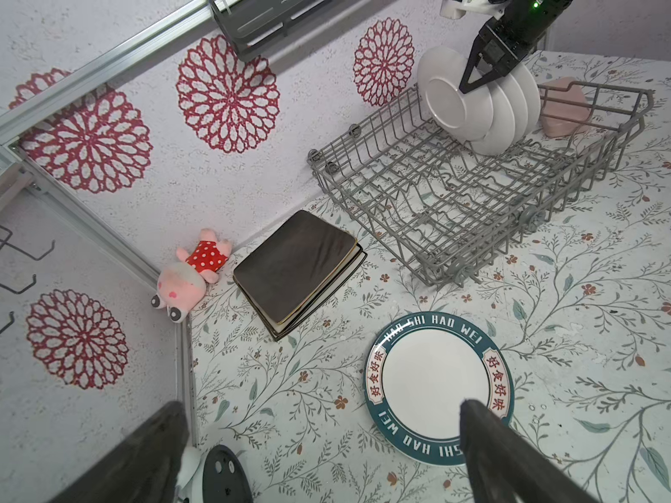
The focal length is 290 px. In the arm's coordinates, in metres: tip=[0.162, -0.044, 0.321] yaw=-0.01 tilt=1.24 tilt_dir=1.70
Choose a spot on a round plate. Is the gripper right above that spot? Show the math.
Round plate: pixel (437, 363)
Where the gripper would land: (431, 499)
Error right in the image ≈ 0.042 m
Error up in the image ≈ 0.132 m
Image right, in the arm's axes = (cos(yaw), sin(yaw)) = (cos(-0.01), sin(-0.01)) = (1.000, -0.010)
Image up, in the arm's axes = (-sin(yaw), cos(yaw)) = (0.010, 1.000)
Move = error right · image right + error up · image up = 0.042 · (1.000, -0.010) + 0.132 · (0.010, 1.000) = (0.043, 0.132) m
Target = tip + move = (0.162, -0.044) + (0.043, 0.132) = (0.205, 0.088) m
Length of the move = √(0.043² + 0.132²) = 0.139 m
Lined up (within 0.02 m)? 0.139 ≥ 0.02, so no
